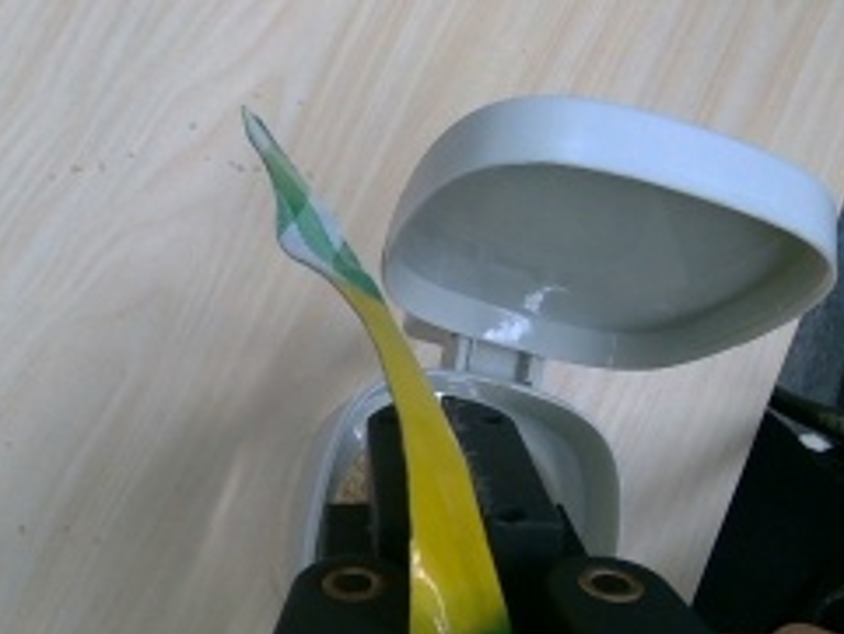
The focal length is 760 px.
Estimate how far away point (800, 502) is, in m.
0.42
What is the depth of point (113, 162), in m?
0.28
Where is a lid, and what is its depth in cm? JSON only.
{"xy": [611, 243], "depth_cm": 14.1}
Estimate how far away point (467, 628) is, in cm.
7.5
